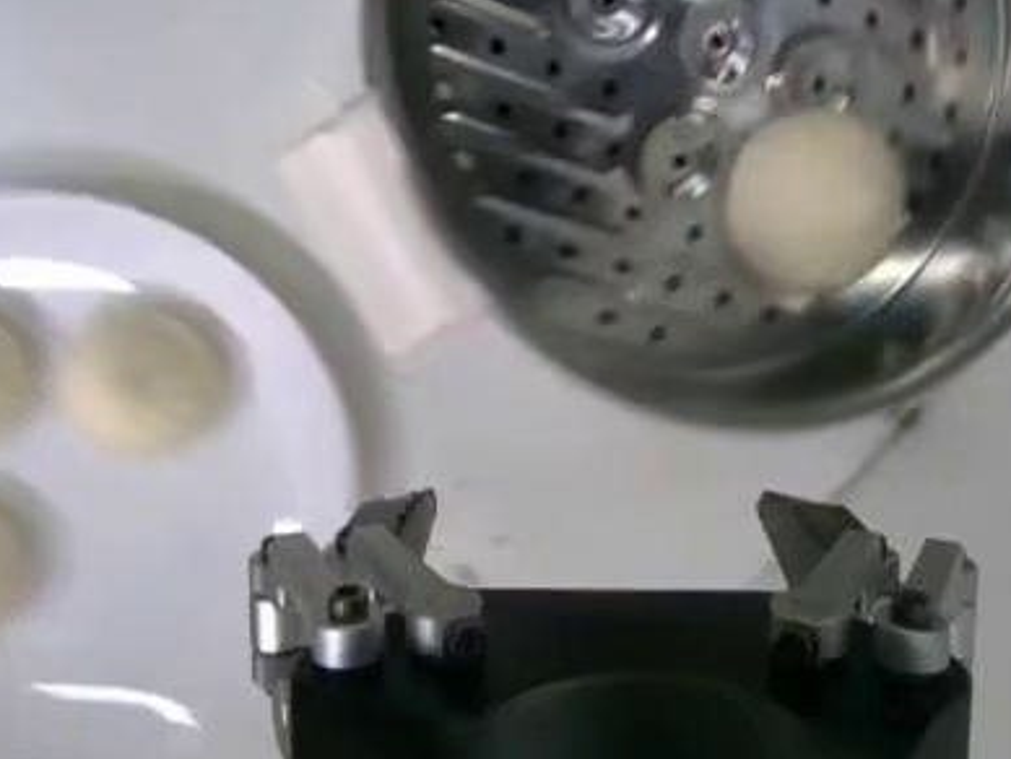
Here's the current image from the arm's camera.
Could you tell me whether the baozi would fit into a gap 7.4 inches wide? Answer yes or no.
yes
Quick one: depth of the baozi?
about 13.6 inches
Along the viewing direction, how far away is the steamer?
about 13.9 inches
